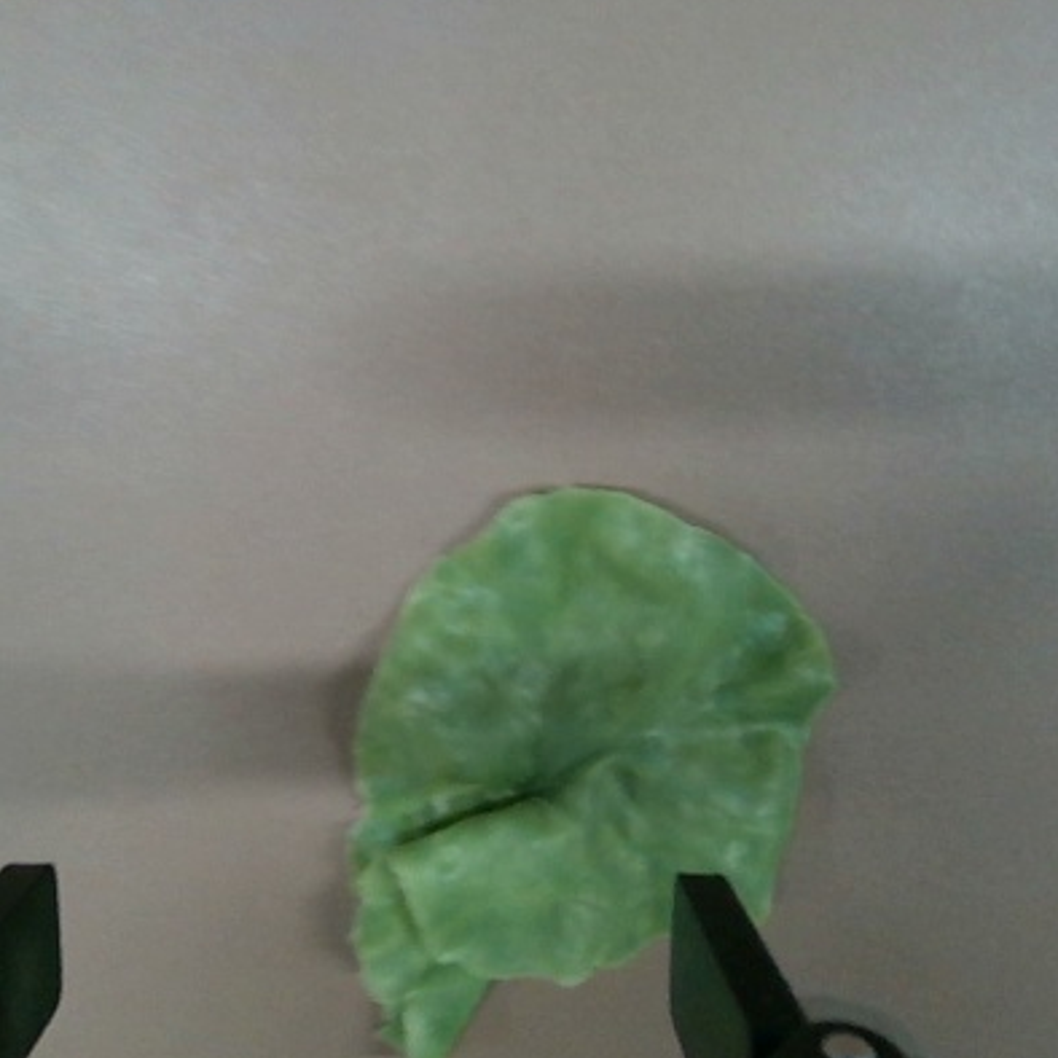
how wide would u say the lettuce leaf is
Measure in millimeters. Roughly is fine. 120 mm.
